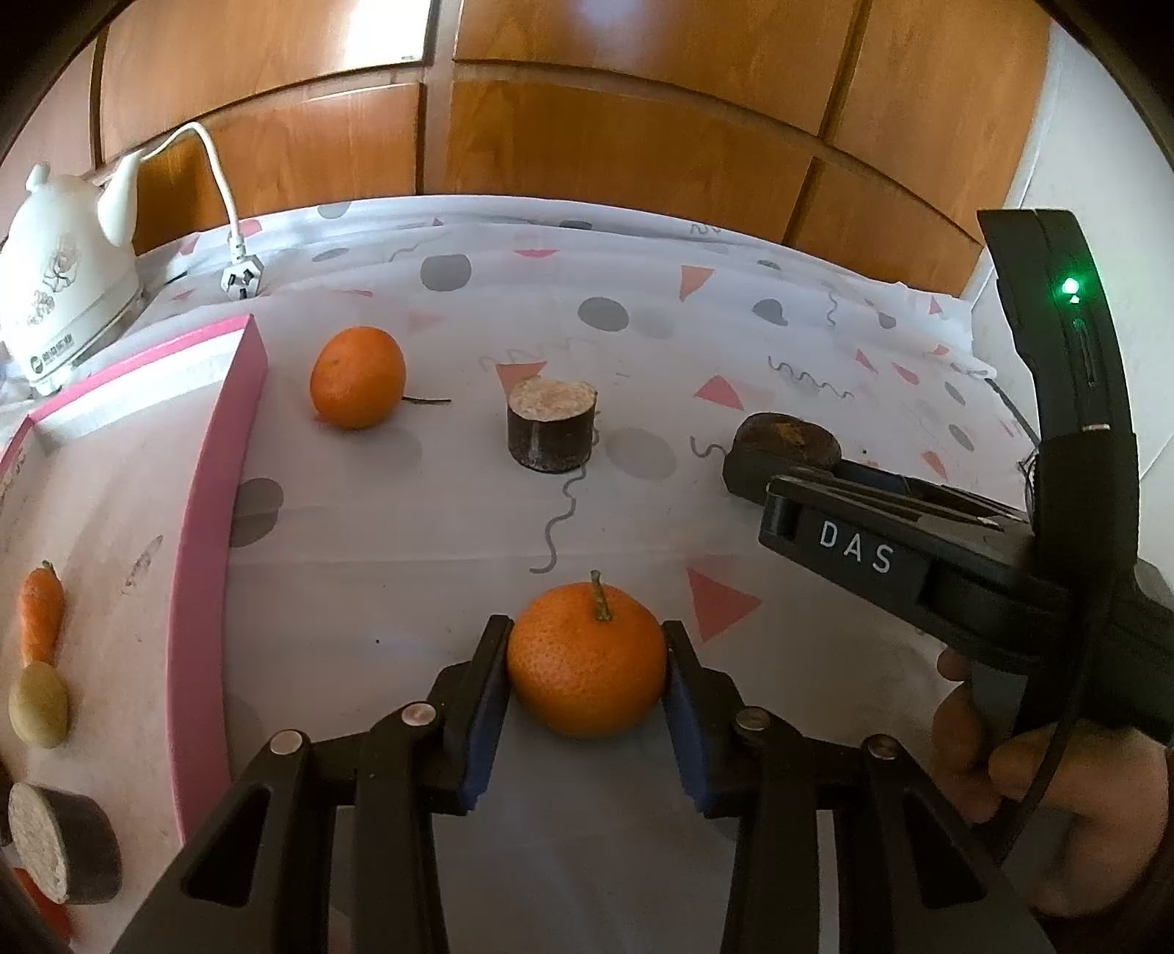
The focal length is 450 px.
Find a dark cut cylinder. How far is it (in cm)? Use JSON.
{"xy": [552, 415], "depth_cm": 15.3}
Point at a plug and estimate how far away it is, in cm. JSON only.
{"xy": [242, 276], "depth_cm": 21.5}
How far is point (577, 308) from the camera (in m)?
0.251
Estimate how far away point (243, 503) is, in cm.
12.7
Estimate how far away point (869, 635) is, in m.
0.142
